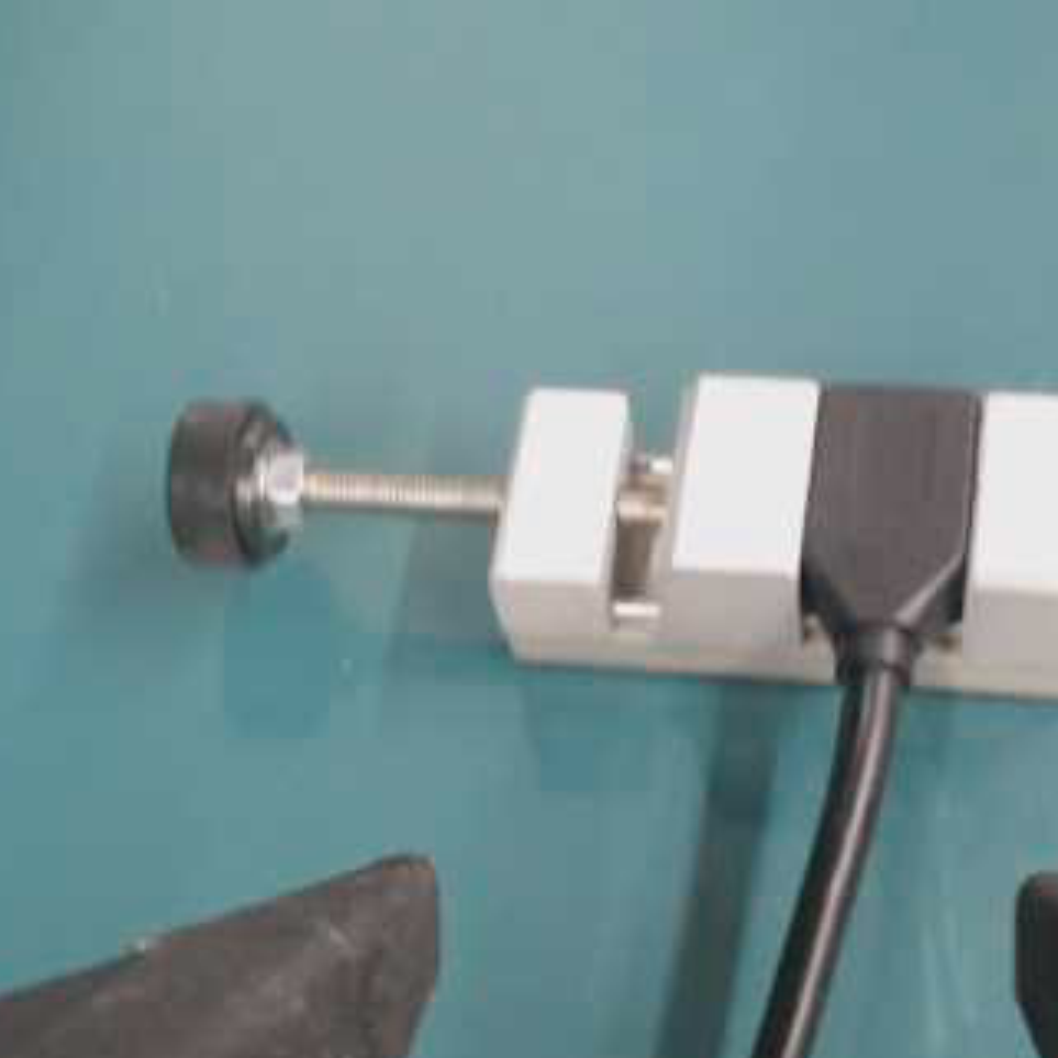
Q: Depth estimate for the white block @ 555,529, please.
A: 9 in.
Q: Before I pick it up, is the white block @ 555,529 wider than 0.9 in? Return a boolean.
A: False
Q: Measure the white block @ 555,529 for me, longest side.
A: 1 in.
